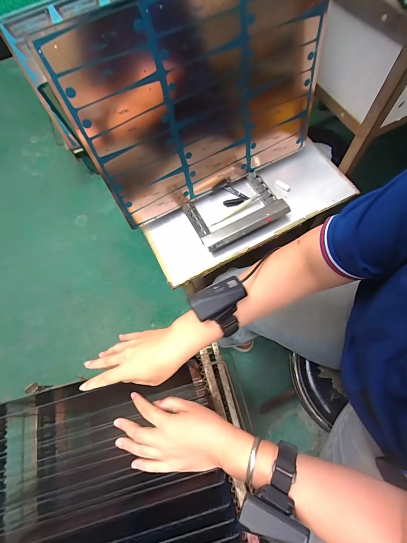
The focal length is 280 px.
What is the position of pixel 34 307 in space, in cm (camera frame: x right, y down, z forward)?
(-66.1, 14.0, 109.7)

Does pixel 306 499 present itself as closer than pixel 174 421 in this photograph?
Yes

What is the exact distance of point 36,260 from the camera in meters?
1.182

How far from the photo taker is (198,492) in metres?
0.376

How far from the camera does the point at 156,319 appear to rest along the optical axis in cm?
105.0

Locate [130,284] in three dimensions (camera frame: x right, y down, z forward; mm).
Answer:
(-274, 48, 1046)

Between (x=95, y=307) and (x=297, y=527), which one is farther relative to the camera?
(x=95, y=307)

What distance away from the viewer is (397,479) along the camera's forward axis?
16.07 inches

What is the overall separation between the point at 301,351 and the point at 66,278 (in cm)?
94.5

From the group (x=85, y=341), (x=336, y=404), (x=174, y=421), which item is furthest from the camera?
(x=85, y=341)

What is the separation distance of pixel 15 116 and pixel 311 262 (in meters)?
1.835

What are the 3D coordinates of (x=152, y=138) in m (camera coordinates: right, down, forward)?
(-0.091, -0.237, 0.498)

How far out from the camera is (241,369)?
0.952 metres

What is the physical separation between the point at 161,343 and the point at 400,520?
313mm

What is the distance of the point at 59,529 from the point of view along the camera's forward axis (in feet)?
1.226

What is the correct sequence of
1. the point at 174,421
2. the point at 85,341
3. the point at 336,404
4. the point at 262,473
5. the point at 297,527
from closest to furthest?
the point at 297,527 → the point at 262,473 → the point at 174,421 → the point at 336,404 → the point at 85,341

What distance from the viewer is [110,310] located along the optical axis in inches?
40.05

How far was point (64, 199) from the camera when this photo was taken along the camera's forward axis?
1289mm

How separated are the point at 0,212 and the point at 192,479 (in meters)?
1.468

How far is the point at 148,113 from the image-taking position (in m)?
0.451

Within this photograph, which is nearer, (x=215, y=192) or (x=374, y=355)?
(x=374, y=355)

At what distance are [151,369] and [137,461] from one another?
130mm

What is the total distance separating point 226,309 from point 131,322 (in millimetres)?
736
